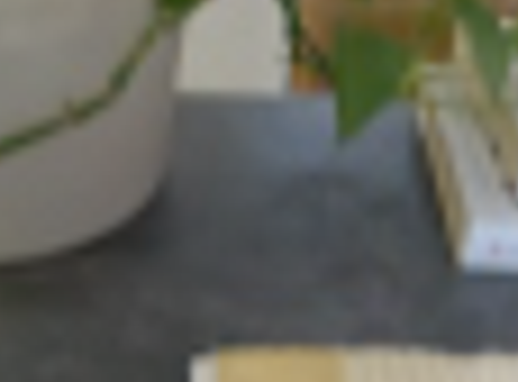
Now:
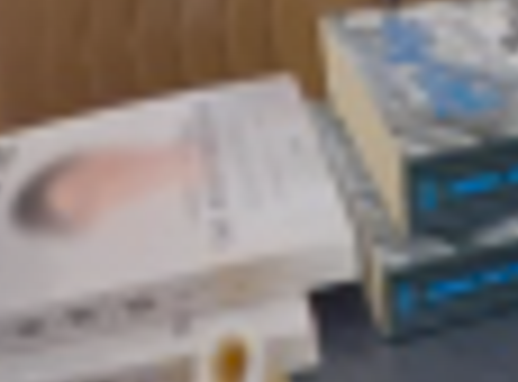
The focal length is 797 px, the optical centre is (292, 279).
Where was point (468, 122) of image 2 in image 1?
out of view
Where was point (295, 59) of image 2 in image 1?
out of view
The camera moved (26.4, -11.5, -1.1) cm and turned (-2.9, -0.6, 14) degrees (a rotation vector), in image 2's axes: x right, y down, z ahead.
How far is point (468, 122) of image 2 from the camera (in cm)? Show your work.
Same point in image 1: out of view, so can't triangulate
Depth ≈ 30.5 cm
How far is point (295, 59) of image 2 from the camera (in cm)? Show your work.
Same point in image 1: out of view, so can't triangulate
Depth ≈ 79.5 cm
